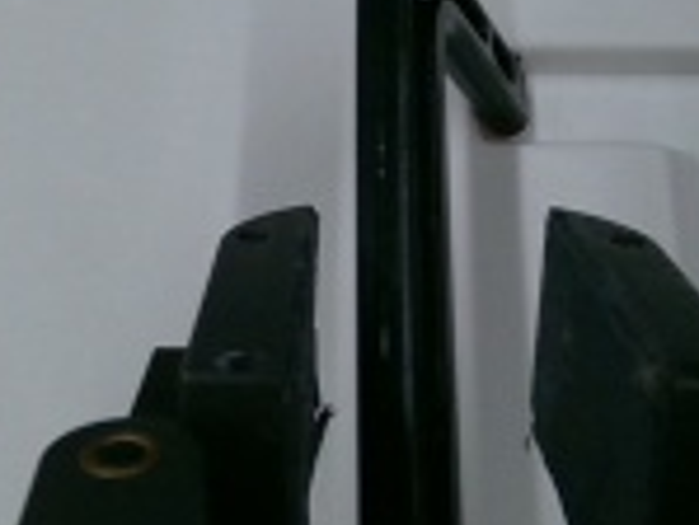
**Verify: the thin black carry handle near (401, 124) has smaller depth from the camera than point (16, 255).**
yes

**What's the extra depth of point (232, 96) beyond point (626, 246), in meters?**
around 0.067 m

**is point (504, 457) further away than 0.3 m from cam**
no

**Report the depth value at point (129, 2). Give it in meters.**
around 0.167 m

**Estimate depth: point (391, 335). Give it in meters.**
around 0.092 m

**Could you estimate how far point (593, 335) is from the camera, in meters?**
around 0.086 m

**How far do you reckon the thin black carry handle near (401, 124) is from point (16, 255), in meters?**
around 0.079 m

